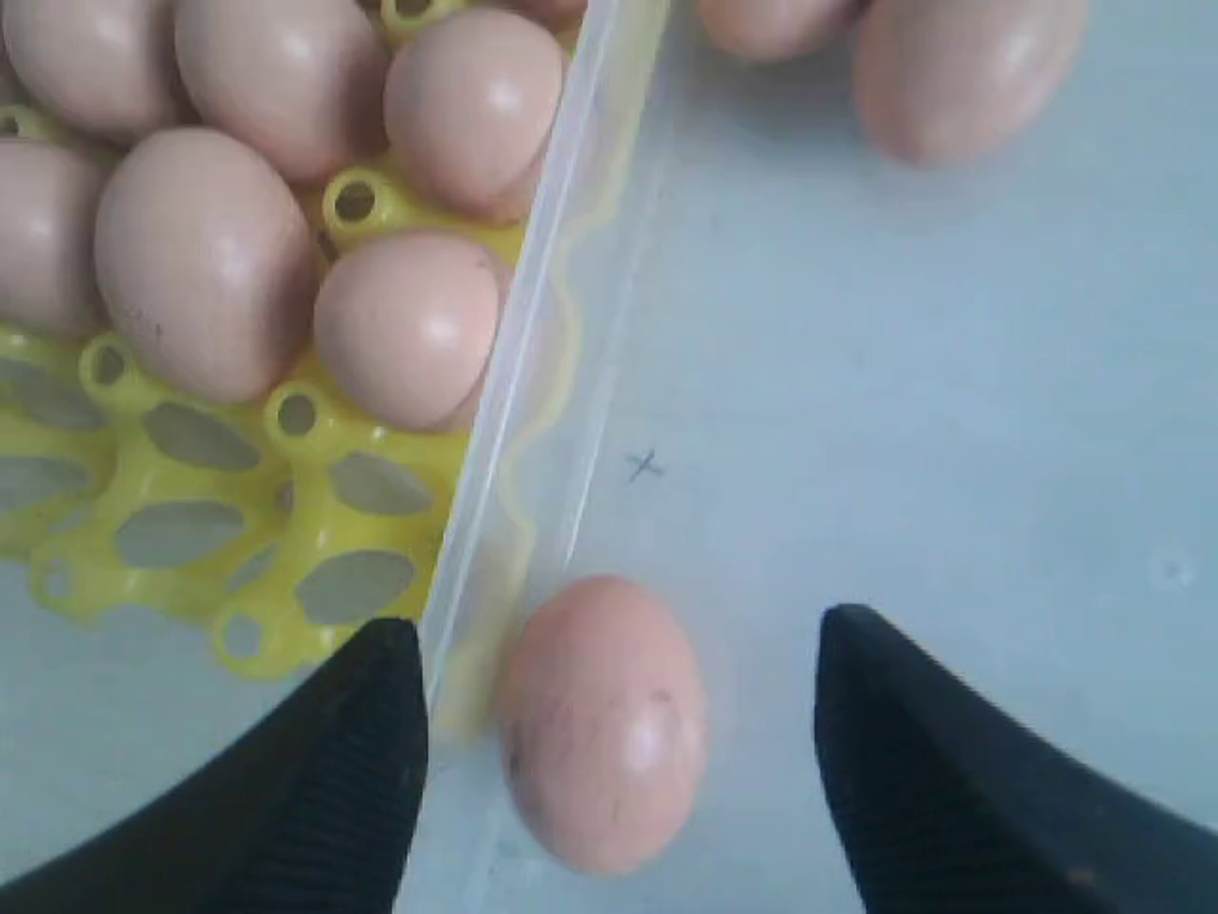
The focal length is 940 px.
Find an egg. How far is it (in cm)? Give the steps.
Pixel: (606, 724)
Opposite edges: (581, 580), (626, 872)
Apparent span = sqrt((626 - 581)**2 + (872 - 580)**2) = 295 px
Real span ~ 5.6 cm
Depth = focal length * real span / apparent span = 940 * 5.6 / 295 = 17.8 cm
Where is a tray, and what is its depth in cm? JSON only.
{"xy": [115, 553], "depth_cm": 21.1}
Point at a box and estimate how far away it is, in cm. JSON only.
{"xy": [554, 286], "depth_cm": 19.3}
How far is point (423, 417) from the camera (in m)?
0.179
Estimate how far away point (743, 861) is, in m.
0.210
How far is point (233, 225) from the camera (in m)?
0.180
